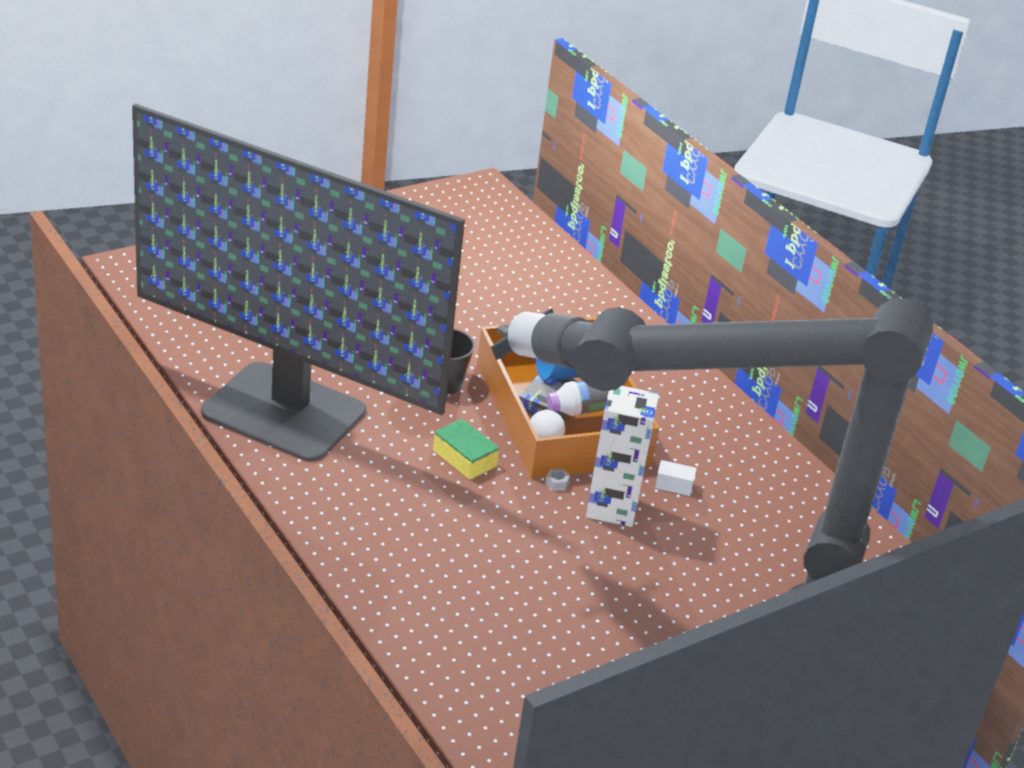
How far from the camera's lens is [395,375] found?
8.357ft

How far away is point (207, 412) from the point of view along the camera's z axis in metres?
2.662

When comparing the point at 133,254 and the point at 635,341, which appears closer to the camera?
the point at 635,341

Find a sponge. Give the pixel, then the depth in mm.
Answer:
(466,448), 2613 mm

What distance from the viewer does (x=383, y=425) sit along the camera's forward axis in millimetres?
2700

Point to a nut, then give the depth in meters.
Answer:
[557,479], 2.638 meters

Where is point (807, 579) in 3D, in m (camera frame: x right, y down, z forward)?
(0.410, 0.272, 2.391)

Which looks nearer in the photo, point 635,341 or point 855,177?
point 635,341

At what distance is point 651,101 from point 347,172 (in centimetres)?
96.3

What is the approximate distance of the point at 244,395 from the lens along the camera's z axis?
2.706 m

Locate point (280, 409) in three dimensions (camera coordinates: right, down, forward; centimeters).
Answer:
(-36.1, 4.0, 268.8)

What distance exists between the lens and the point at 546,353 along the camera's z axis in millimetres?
2238

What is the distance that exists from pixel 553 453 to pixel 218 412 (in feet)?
1.718

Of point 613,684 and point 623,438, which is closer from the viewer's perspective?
point 613,684

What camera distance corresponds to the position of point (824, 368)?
112.62 inches

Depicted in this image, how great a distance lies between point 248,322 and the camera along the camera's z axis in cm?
262.7

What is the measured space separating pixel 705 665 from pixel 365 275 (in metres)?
0.782

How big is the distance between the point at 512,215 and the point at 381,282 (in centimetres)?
82.5

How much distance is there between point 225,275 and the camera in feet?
8.526
